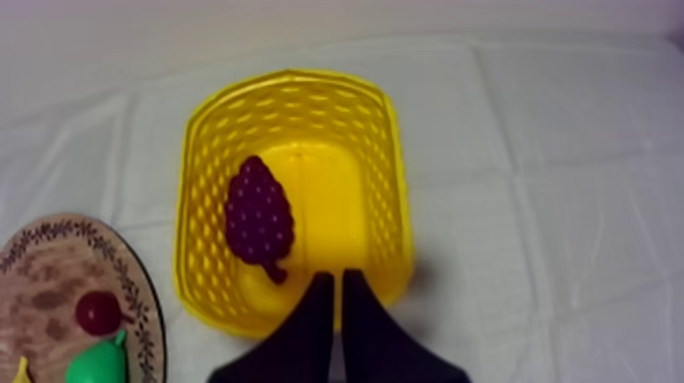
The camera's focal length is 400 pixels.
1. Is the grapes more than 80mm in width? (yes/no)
No
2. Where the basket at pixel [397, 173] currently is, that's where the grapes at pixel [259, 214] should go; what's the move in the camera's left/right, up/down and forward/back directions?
116mm to the right, then 33mm up, then 44mm back
